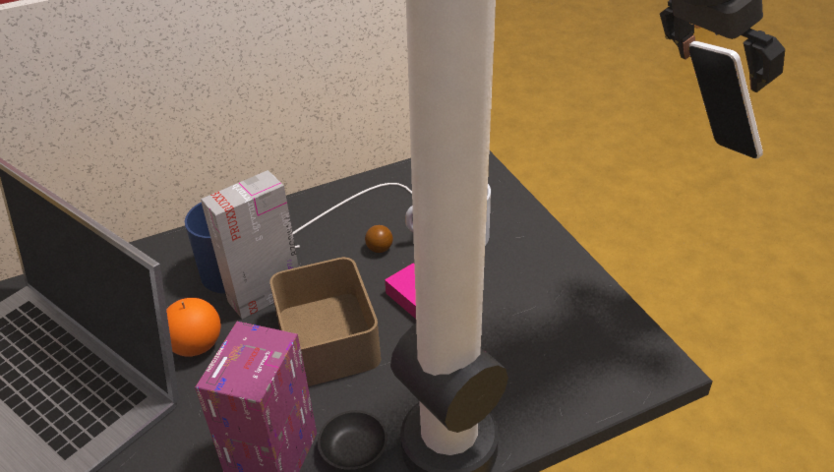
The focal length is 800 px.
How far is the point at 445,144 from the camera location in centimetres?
59.6

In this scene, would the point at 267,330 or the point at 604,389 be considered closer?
the point at 267,330

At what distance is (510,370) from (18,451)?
574 mm

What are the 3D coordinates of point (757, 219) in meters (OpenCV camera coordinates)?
(1.018, -0.048, 2.393)

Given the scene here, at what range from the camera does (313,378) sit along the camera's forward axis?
96.5cm

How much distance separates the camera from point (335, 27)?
1382 mm

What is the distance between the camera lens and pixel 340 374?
0.975 m

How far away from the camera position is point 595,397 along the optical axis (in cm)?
94.4

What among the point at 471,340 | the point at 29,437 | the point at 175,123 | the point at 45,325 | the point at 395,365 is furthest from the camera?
the point at 175,123

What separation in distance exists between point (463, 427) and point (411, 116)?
1.124ft

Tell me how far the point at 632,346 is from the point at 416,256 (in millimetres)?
427

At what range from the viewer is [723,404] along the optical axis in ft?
6.202

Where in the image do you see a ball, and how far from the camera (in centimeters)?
(379, 238), 112.4 centimeters

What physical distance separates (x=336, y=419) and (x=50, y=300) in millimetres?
443

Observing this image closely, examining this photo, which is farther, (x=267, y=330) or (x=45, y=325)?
(x=45, y=325)

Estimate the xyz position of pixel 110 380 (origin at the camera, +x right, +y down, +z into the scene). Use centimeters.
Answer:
(-37.3, 17.5, 97.4)

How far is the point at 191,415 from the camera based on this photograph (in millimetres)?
945

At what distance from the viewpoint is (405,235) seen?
3.865 ft

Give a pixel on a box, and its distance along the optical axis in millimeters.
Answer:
[251,239], 997 millimeters
